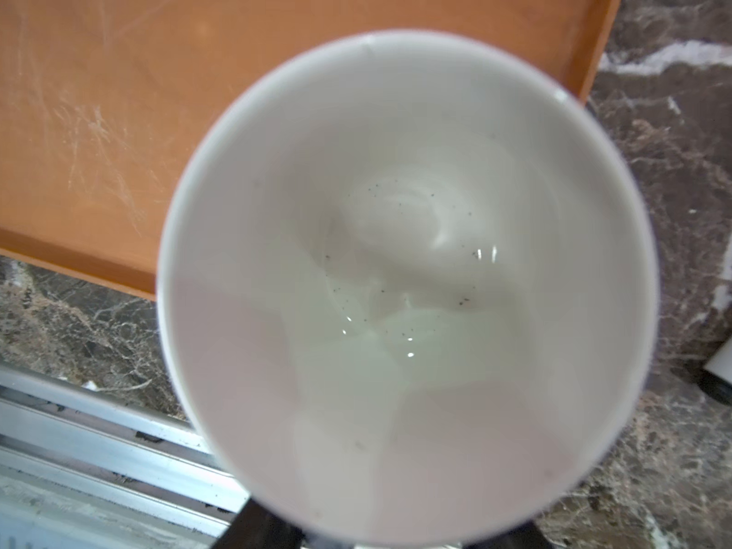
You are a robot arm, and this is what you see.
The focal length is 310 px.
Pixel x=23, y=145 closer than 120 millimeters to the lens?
No.
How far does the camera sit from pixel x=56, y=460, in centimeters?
18.8 centimeters.
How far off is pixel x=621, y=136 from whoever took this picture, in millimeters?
Roughly 120 millimeters.
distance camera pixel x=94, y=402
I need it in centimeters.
The depth is 17.8 centimeters.
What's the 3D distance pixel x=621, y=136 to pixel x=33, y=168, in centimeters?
Roughly 26.3 centimeters in a straight line.
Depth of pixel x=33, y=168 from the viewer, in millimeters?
Somewhere near 153 millimeters.
